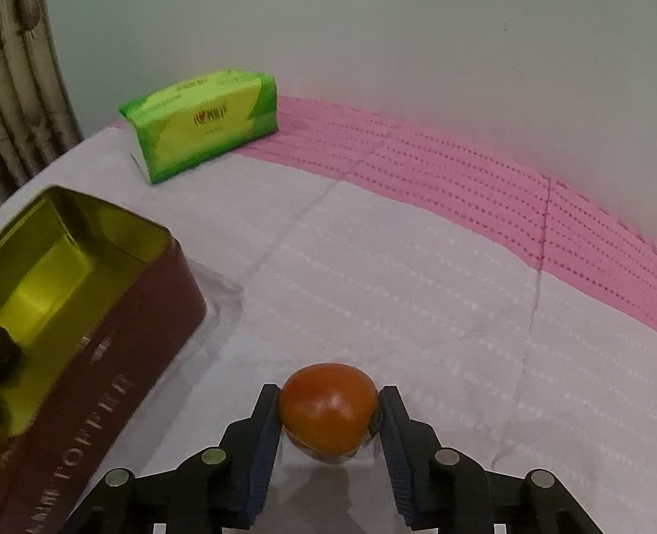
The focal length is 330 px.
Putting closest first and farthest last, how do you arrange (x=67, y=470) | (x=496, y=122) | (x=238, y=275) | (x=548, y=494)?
(x=548, y=494), (x=67, y=470), (x=238, y=275), (x=496, y=122)

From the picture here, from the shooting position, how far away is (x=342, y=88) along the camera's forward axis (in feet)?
1.116

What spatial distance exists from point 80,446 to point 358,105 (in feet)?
1.260

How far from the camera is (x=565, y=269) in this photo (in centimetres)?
18.1

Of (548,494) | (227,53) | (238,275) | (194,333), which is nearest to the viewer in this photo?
(548,494)

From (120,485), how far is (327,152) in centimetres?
27.1

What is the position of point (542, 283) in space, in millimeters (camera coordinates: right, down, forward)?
(132, 6, 174)

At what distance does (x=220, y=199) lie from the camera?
0.752ft

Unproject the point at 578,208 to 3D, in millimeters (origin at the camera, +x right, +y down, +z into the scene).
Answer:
(224, -62, 232)

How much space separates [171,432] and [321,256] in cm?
12.1

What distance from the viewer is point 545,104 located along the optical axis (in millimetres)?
226

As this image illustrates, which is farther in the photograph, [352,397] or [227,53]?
[227,53]

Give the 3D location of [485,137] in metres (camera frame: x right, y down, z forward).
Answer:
(0.153, -0.133, 0.284)

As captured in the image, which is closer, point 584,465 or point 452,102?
point 584,465

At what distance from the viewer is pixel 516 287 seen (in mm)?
171

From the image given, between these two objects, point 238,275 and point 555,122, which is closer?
point 238,275

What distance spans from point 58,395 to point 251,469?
0.255 feet

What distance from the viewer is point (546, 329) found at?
151 mm

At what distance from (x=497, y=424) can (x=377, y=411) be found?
6.2cm

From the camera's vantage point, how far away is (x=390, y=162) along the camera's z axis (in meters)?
0.262

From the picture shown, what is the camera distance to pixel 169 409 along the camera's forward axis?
0.408 feet

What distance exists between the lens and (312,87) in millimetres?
358

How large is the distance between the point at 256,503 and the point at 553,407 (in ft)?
0.460
